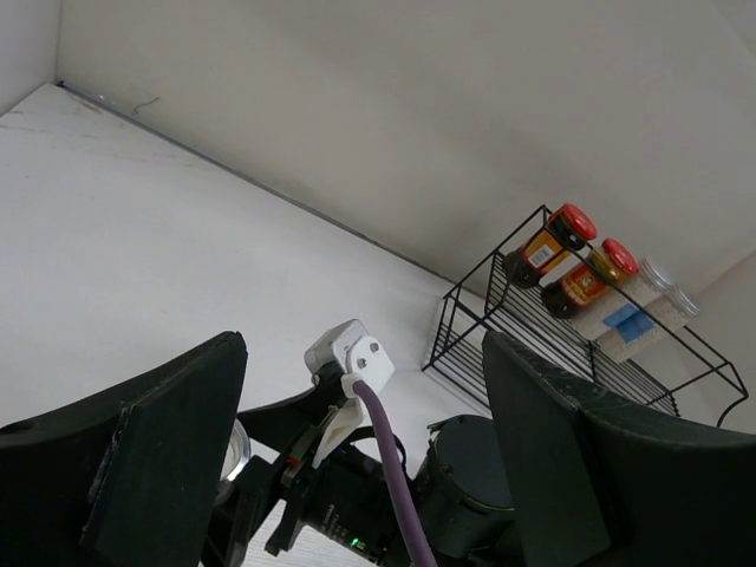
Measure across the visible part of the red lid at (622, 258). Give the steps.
Physical size ~ 6.4 cm
Endpoints: (604, 240), (636, 272)
Size in pixels = sqrt((636 - 604)**2 + (272 - 240)**2) = 45 px
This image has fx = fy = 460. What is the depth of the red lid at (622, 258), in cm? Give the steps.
Depth = focal length * physical size / size in pixels = 460 * 6.4 / 45 = 65.4 cm
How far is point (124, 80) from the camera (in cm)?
63.5
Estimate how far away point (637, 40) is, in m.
0.624
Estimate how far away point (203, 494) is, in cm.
11.3
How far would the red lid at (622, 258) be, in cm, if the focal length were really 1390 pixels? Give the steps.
Depth = focal length * physical size / size in pixels = 1390 * 6.4 / 45 = 197.7 cm
